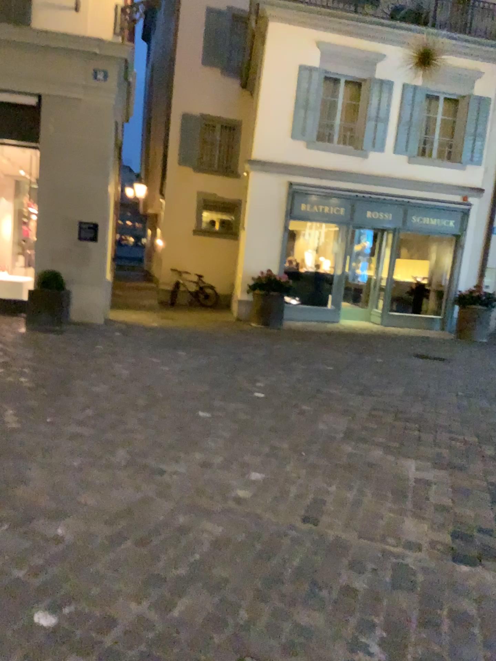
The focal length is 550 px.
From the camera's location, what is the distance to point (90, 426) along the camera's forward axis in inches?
148

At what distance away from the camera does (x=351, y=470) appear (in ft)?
11.2

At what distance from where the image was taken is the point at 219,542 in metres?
2.43

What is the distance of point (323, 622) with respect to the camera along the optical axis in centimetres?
196

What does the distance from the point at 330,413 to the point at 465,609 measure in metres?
2.49

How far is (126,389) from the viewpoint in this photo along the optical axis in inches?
185

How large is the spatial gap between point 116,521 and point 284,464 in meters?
1.24

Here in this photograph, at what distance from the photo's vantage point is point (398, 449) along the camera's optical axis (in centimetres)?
387

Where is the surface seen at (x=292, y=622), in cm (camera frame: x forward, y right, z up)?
(194, 16, -106)

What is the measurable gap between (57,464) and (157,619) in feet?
4.72

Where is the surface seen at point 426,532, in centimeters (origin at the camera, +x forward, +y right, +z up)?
(272, 89, -103)

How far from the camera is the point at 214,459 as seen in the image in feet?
11.1

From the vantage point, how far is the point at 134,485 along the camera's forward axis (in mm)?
2910

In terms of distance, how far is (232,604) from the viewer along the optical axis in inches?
79.0

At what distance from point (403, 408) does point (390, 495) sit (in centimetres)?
193

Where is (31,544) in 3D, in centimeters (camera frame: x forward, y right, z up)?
(224, -88, -91)

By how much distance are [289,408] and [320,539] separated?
2068 mm
